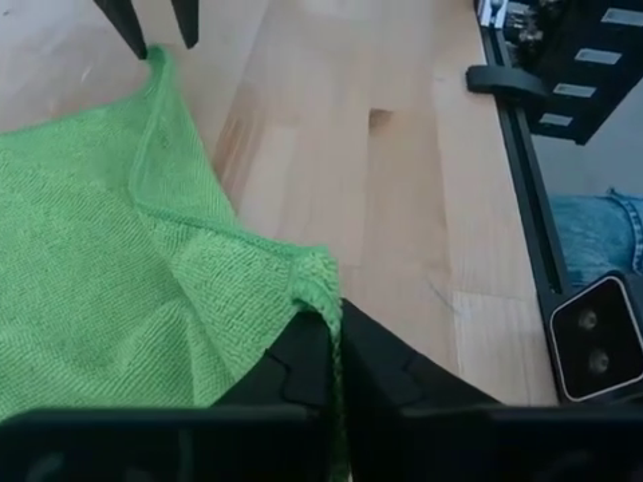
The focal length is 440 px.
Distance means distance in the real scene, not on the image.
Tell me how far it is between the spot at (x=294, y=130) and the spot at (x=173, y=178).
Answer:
Looks like 87 millimeters.
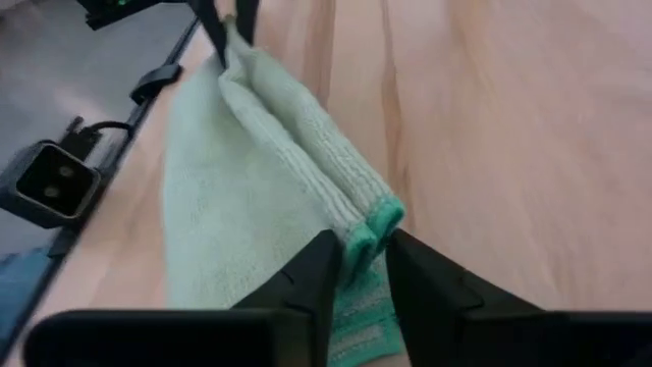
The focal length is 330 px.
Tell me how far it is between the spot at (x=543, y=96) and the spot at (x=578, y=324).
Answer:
Looks like 163 millimeters.
